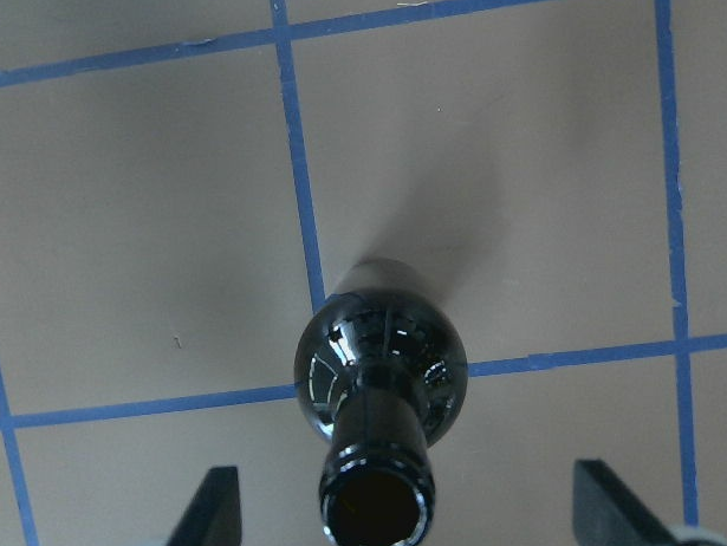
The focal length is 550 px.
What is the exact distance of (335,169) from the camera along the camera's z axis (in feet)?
1.189

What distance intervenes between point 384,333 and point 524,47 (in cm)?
23.5

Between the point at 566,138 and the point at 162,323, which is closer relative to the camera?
the point at 566,138

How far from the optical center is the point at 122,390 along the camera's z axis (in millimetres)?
391

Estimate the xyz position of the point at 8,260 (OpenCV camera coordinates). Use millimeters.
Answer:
(-249, -9, 383)

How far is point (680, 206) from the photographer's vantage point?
35.3 cm

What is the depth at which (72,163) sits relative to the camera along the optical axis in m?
0.372

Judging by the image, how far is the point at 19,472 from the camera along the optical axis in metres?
0.404

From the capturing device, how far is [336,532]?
13.2 cm

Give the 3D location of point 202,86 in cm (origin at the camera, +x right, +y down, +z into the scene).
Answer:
(-10.6, -12.3, 36.0)

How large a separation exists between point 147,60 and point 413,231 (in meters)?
0.209

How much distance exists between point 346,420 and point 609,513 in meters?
0.070

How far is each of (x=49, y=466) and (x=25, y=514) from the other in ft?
0.148

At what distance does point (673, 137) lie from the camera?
13.69 inches

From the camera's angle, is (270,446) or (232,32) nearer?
(232,32)

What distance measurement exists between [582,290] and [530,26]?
0.569 ft

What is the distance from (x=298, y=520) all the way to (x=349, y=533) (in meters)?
0.294

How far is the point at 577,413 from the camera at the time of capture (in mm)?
375

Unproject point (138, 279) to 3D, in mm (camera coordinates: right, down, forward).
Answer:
(-156, 4, 380)

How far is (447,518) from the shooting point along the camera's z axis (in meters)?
0.391
